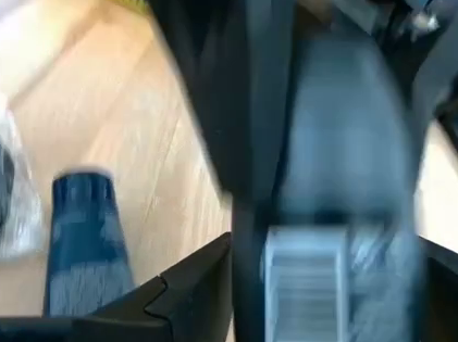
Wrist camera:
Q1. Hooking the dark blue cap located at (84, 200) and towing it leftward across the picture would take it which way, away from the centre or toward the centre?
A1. Away from the centre.

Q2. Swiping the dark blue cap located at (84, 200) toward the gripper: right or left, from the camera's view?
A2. Right.

